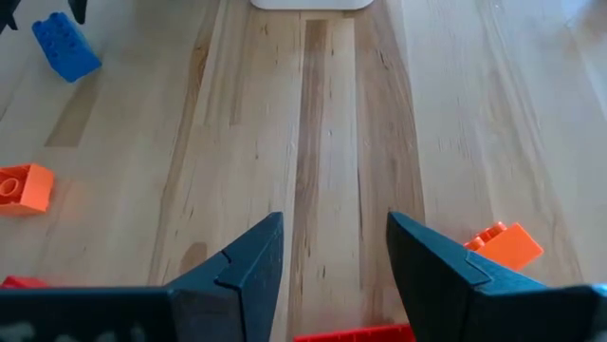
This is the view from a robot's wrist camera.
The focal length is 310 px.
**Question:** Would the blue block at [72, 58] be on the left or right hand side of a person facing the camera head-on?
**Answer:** right

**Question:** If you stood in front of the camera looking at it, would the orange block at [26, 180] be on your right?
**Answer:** yes

